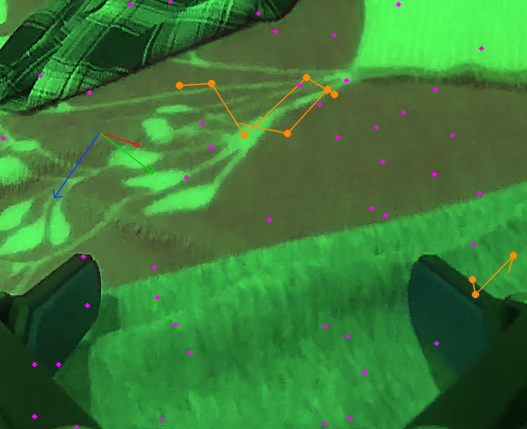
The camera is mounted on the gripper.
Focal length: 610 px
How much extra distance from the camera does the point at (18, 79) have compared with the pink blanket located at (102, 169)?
4.4 cm
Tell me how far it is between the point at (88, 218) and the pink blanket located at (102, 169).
2.2 cm
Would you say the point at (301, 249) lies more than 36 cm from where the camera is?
No
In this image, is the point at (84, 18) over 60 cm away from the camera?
No
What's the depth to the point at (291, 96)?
23.4 cm
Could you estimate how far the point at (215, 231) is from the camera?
19.3 cm
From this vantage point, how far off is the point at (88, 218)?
20.9 cm
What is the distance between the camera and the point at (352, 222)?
18.7 cm
